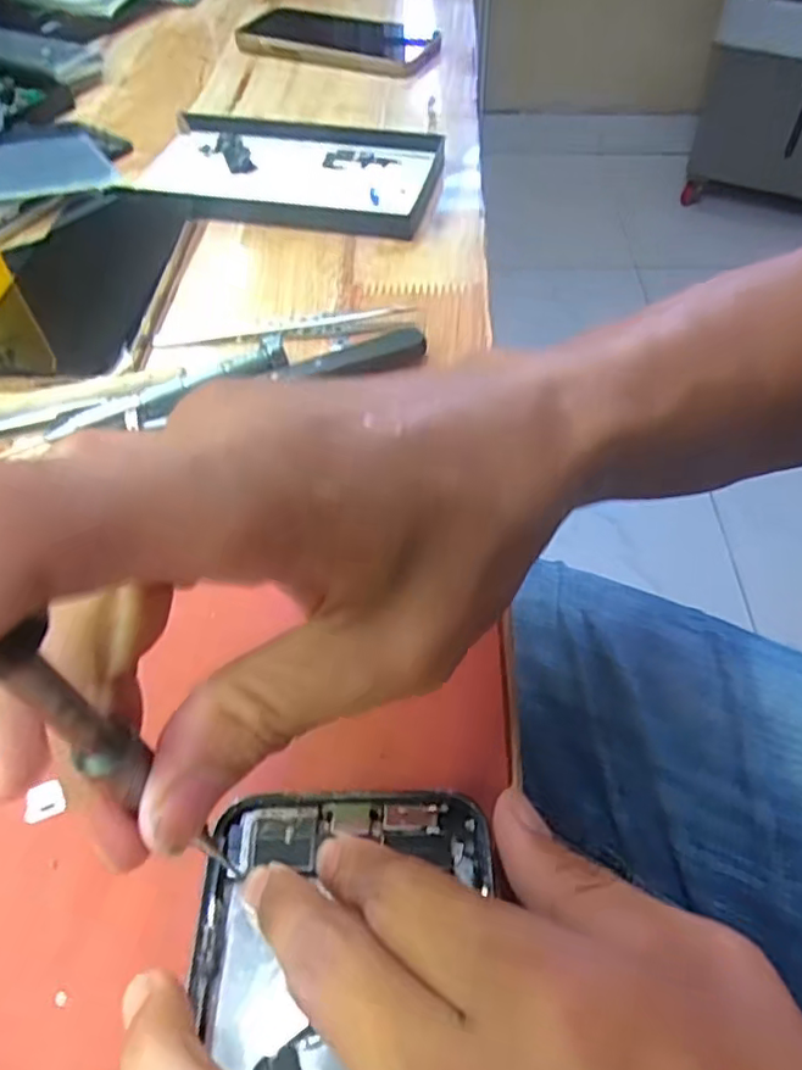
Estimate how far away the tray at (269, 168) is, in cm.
45.4
